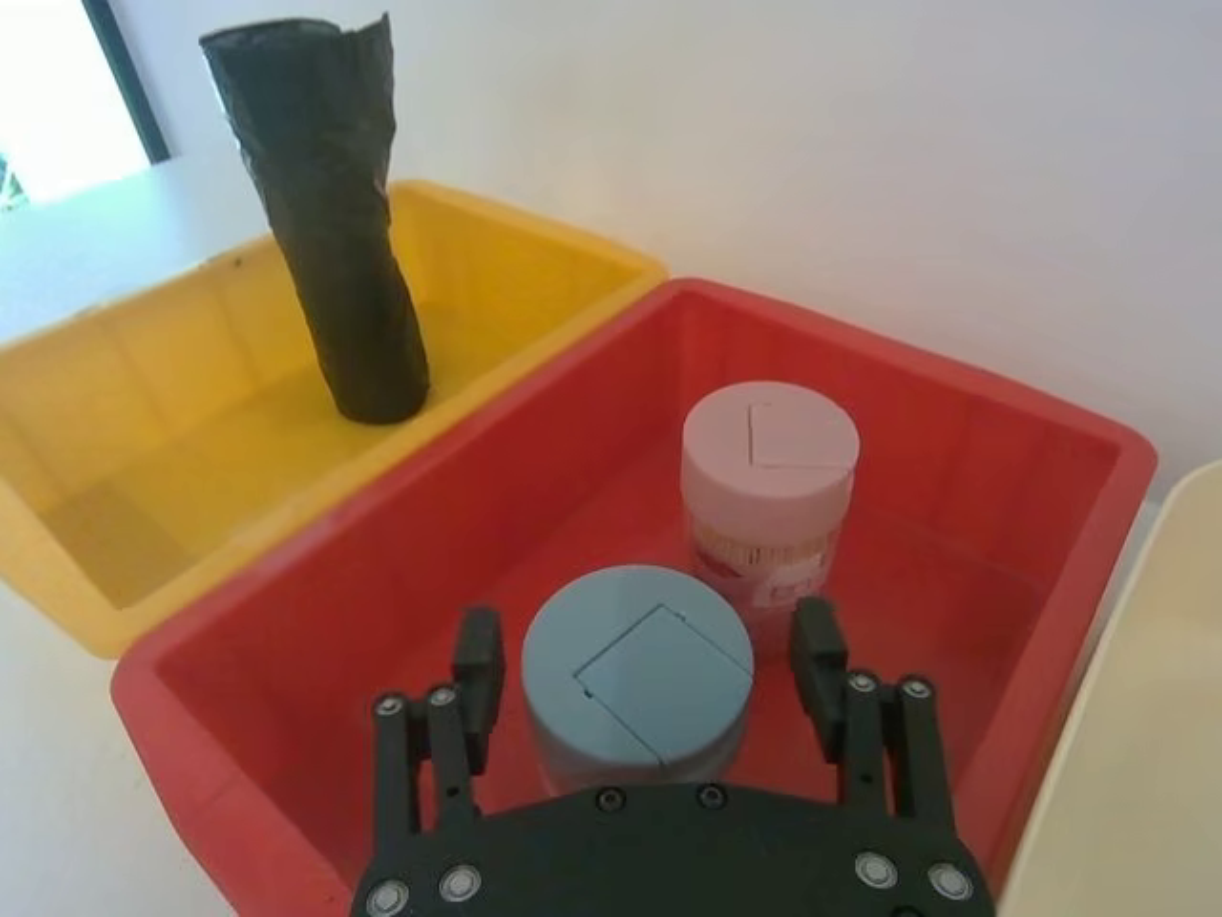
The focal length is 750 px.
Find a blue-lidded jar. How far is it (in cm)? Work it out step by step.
Location: (634, 671)
Opposite edges: (522, 677), (752, 669)
Size in the image = √((752 − 522)² + (677 − 669)²) = 230 px
Real size ≈ 4.8 cm
Distance from the camera = focal length × real size ÷ size in the image = 750 × 4.8 ÷ 230 = 15.7 cm
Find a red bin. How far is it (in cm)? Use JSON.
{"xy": [991, 553], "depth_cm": 27.1}
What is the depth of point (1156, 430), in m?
0.269
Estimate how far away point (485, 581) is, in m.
0.276
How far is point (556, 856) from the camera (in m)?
0.104
